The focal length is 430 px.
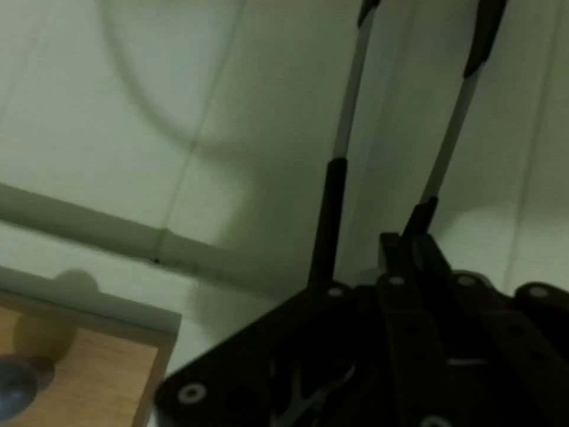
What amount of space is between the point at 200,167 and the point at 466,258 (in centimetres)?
14.0

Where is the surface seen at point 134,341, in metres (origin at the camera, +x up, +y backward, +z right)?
(-0.046, -0.162, -0.054)

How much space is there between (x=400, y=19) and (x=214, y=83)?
4.15 inches

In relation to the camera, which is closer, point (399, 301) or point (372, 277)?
point (399, 301)

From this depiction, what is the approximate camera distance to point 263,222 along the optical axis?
8.25 inches

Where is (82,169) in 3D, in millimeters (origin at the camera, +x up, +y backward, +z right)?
(20, -207, -91)

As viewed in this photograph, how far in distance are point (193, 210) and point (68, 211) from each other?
0.176 feet

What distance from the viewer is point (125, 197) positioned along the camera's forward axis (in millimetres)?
207

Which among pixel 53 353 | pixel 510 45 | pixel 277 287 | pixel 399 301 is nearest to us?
pixel 399 301

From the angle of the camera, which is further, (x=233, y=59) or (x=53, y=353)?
(x=233, y=59)

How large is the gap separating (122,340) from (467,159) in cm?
18.0

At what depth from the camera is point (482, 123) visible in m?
0.23

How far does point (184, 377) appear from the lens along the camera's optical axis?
0.09 meters

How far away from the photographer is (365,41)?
0.743 ft

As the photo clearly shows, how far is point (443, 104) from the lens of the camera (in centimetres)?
22.5

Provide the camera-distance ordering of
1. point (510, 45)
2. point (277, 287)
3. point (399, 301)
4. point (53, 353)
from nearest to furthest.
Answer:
point (399, 301)
point (53, 353)
point (277, 287)
point (510, 45)

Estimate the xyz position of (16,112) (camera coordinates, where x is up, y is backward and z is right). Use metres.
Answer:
(0.046, -0.209, -0.121)

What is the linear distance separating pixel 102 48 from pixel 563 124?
0.24m

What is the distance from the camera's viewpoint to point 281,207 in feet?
0.69

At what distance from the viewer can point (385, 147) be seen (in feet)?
0.72

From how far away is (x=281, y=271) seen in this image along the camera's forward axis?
0.678 feet

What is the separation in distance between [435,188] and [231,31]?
130 millimetres

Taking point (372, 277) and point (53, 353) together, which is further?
point (372, 277)
